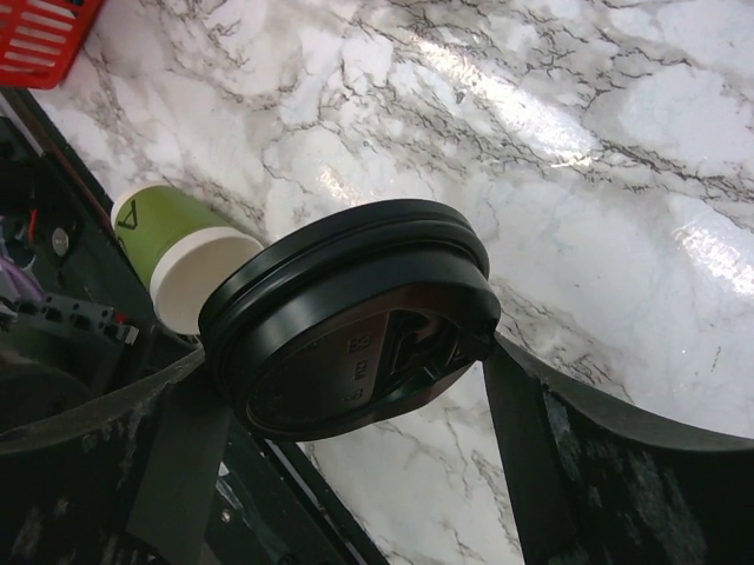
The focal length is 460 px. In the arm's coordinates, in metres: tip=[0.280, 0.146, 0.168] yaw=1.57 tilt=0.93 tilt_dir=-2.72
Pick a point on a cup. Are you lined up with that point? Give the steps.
Cup: pixel (182, 247)
Where the gripper would land if lowered straight down: (361, 345)
Gap right in the picture ~ -0.160 m
Gap up in the picture ~ 0.036 m
Picture right, in the arm's axes = (cos(yaw), sin(yaw)) = (cos(1.57), sin(1.57)) = (0.001, 1.000)
Picture up, in the arm's axes = (-sin(yaw), cos(yaw)) = (-1.000, 0.001)
Move = gap right * picture right + gap up * picture up = -0.160 * (0.001, 1.000) + 0.036 * (-1.000, 0.001) = (-0.036, -0.160) m
Goal = tip + move = (0.280, 0.146) + (-0.036, -0.160) = (0.244, -0.014) m
Length of the move = sqrt((-0.036)**2 + (-0.160)**2) = 0.164 m
Lined up (within 0.02 m)? 0.164 >= 0.02, so no
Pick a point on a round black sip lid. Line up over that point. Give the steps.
Round black sip lid: pixel (359, 314)
Where the gripper would land if lowered straight down: (361, 345)
Gap right in the picture ~ 0.024 m
Gap up in the picture ~ 0.016 m
Picture right, in the arm's axes = (cos(yaw), sin(yaw)) = (cos(1.57), sin(1.57)) = (0.001, 1.000)
Picture up, in the arm's axes = (-sin(yaw), cos(yaw)) = (-1.000, 0.001)
Move = gap right * picture right + gap up * picture up = 0.024 * (0.001, 1.000) + 0.016 * (-1.000, 0.001) = (-0.016, 0.024) m
Goal = tip + move = (0.280, 0.146) + (-0.016, 0.024) = (0.264, 0.170) m
Length of the move = sqrt((-0.016)**2 + 0.024**2) = 0.029 m
Lined up before moving (within 0.02 m)? 0.029 >= 0.02, so no
